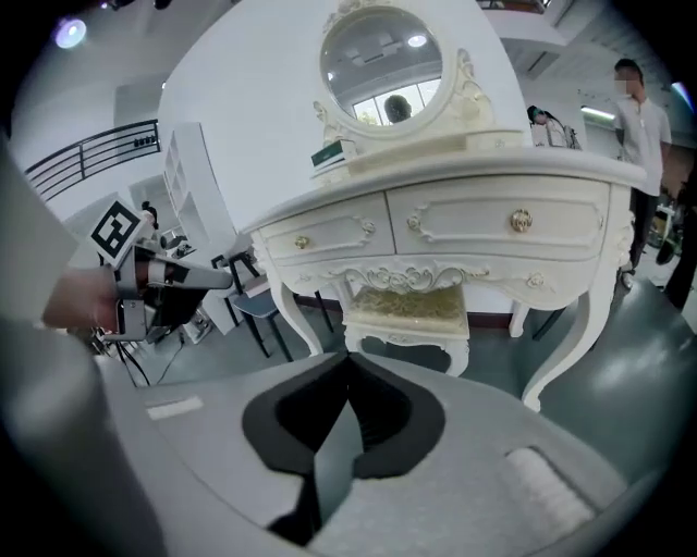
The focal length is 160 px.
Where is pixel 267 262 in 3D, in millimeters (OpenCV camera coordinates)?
(-274, -41, 526)

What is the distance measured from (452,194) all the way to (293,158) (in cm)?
79.8

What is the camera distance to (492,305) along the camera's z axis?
2.081ft

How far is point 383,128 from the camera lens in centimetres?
46.2

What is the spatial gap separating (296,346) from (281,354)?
10.9 centimetres

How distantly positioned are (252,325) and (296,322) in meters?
0.473

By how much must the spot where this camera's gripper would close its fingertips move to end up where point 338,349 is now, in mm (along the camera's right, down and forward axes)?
(-48, 371, 770)

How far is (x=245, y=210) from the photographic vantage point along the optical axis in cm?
108.5

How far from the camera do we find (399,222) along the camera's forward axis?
0.897 ft

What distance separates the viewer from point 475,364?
57.7 centimetres

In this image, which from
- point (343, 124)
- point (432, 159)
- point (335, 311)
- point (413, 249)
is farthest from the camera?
point (335, 311)

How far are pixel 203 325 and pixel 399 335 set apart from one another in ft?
6.232

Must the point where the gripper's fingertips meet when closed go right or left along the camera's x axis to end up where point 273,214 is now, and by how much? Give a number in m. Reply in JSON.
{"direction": "left", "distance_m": 0.165}

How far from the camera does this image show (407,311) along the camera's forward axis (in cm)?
42.1

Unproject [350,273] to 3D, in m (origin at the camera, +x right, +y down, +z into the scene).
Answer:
(0.005, -0.002, 0.374)

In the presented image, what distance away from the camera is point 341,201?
29.5cm

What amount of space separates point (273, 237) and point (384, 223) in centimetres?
28.6

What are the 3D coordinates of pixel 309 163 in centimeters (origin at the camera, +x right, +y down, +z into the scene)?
(-17.9, -52.2, 67.8)

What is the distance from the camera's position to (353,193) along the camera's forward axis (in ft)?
0.888

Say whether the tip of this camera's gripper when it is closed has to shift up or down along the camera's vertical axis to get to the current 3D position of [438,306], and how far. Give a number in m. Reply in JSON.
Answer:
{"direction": "down", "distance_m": 0.030}

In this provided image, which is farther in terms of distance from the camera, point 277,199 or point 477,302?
point 277,199

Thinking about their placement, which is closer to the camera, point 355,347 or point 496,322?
point 355,347

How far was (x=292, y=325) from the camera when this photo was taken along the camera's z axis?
0.656 meters

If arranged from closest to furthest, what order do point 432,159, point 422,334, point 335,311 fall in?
point 432,159 < point 422,334 < point 335,311

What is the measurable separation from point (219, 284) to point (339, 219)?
236 millimetres

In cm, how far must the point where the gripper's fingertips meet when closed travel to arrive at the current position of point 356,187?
25.3

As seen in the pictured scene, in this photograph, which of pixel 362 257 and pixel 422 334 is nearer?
pixel 362 257
